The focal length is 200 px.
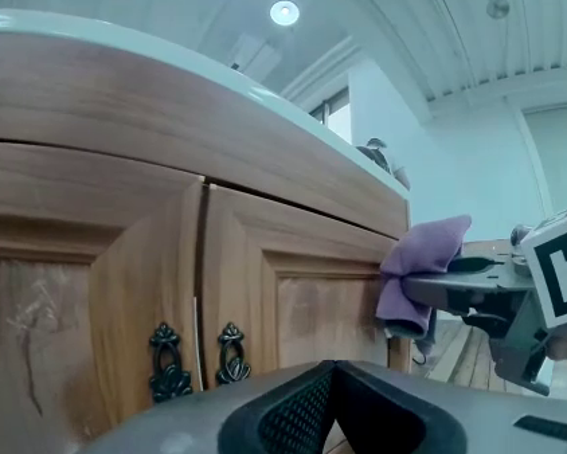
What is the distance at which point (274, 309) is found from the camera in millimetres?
129

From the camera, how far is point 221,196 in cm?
12.0

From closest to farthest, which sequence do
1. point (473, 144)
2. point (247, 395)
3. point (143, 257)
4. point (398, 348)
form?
point (247, 395) → point (143, 257) → point (398, 348) → point (473, 144)

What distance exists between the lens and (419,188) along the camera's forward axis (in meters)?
2.05

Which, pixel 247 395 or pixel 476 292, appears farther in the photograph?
pixel 476 292

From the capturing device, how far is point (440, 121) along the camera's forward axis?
195.1 cm

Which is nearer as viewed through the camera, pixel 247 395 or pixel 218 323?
pixel 247 395

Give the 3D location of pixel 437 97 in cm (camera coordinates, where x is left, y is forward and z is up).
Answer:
(-180.6, 195.9, 175.9)

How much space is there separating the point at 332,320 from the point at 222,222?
120 mm

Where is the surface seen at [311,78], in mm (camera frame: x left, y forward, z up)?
(-447, 4041, 3238)

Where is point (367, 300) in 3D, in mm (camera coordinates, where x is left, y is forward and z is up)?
(-88, 193, -77)

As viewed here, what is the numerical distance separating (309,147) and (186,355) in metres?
0.17

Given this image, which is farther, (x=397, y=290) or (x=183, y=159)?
(x=397, y=290)

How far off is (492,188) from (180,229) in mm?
2489

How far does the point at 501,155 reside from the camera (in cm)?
133.7

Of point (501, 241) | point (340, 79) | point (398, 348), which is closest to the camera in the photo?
point (398, 348)

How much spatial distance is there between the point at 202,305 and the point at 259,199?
0.07 m

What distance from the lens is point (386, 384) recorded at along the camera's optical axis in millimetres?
61

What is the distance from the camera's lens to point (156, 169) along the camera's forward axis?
103 mm

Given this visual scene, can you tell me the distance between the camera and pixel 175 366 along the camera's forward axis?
8.3 cm

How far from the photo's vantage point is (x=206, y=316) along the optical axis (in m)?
0.10

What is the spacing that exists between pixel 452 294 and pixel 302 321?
128 millimetres
